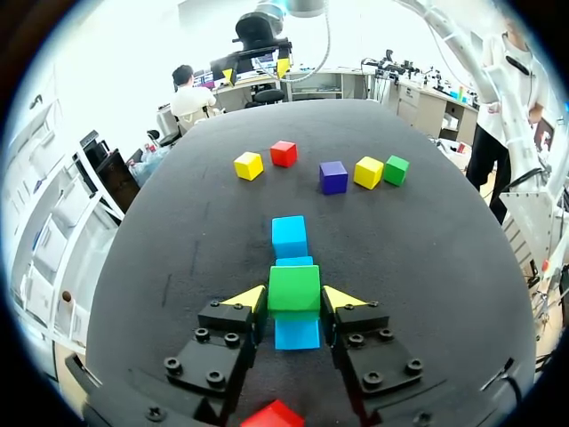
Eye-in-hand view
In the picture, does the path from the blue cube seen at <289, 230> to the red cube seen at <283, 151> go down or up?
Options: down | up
up
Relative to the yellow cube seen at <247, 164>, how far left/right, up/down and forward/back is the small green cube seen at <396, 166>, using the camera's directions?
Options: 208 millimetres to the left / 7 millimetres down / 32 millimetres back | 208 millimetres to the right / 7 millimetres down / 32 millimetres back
208 millimetres to the right / 7 millimetres down / 32 millimetres back
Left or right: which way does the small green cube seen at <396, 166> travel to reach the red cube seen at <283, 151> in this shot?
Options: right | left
left
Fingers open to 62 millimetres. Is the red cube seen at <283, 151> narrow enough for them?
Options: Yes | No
Yes
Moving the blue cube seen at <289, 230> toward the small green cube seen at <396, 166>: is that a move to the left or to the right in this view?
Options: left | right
right
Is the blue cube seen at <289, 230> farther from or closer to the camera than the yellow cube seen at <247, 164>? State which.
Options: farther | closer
closer
